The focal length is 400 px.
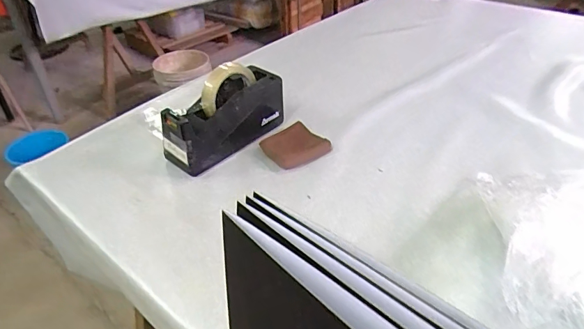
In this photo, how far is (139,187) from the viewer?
1.965 ft

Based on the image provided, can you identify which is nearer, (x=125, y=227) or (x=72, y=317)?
(x=125, y=227)

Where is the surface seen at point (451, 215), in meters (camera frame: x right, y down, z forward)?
(0.214, 0.069, 0.543)

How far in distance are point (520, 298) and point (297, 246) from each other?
0.260 metres

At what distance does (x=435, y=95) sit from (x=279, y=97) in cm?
31.4

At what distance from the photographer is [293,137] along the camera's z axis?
0.652 meters

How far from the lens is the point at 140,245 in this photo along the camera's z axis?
0.520 metres

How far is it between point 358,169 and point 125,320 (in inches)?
41.90

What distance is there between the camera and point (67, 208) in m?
0.573

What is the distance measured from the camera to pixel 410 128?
2.294ft

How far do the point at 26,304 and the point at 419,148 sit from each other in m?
1.559

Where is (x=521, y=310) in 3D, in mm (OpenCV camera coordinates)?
(209, 133, 368)

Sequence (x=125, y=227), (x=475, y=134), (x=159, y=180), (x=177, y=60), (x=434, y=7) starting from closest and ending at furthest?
1. (x=125, y=227)
2. (x=159, y=180)
3. (x=475, y=134)
4. (x=434, y=7)
5. (x=177, y=60)

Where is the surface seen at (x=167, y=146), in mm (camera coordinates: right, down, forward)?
(-188, -27, 612)

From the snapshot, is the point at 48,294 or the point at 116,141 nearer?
the point at 116,141

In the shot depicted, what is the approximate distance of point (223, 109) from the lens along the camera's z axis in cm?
61.8

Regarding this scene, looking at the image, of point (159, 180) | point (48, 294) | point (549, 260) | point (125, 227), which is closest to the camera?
point (549, 260)

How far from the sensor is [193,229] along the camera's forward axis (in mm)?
532

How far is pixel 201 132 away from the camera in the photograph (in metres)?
0.601

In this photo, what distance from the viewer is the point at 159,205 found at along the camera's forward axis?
0.570 metres

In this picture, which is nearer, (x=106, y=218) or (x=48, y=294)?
(x=106, y=218)

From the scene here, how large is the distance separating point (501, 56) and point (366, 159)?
0.530 m

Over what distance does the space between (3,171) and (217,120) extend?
1.961m
